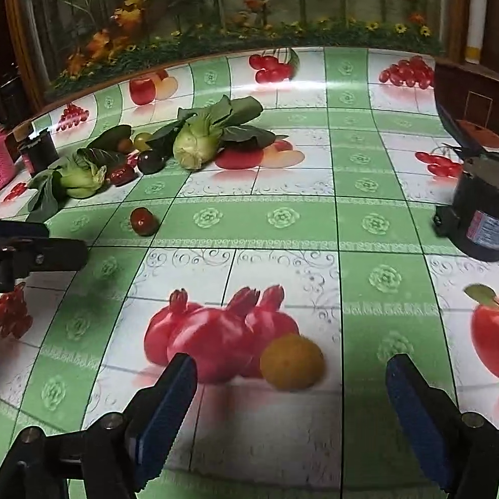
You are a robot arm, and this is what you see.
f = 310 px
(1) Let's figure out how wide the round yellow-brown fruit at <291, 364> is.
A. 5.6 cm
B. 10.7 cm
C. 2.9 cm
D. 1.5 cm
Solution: C.
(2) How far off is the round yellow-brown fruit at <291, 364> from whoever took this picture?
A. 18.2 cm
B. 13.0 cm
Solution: B.
